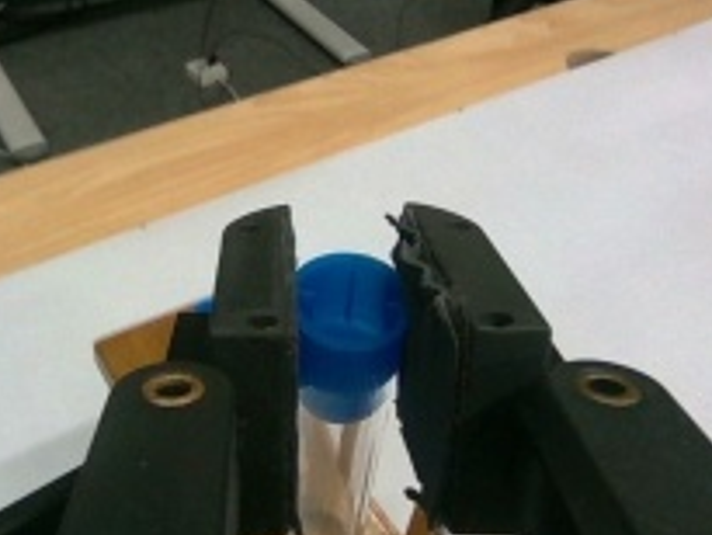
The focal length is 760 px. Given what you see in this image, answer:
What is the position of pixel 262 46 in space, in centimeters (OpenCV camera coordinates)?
(-21.7, -50.6, 170.7)

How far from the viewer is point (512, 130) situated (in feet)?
1.42

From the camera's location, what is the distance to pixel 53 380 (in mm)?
277

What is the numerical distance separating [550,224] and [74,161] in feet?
0.83

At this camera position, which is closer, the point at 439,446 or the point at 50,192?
the point at 439,446

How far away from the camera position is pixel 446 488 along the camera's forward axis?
8.4 cm

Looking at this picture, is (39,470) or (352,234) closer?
(39,470)

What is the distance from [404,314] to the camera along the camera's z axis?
0.10 metres

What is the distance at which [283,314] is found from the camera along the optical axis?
80 millimetres

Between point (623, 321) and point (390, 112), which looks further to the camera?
point (390, 112)

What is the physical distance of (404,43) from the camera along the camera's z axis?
1.78m

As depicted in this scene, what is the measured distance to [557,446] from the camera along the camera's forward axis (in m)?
0.07

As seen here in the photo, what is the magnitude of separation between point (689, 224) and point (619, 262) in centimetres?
5.3

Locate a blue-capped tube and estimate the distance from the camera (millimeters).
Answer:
(349, 328), 94 millimeters

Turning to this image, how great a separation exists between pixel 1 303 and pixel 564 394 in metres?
0.28

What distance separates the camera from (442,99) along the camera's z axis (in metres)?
0.49

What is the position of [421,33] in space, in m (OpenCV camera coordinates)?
(0.154, -0.563, 1.824)

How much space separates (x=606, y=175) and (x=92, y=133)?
122.2 cm
